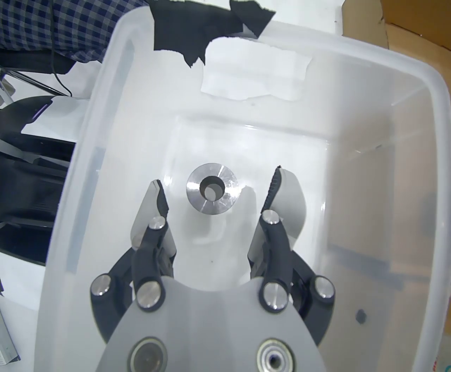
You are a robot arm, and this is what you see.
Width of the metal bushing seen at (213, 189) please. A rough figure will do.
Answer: I'd put it at 4 centimetres.
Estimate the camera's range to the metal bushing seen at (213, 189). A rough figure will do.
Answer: I'd say 13 centimetres.
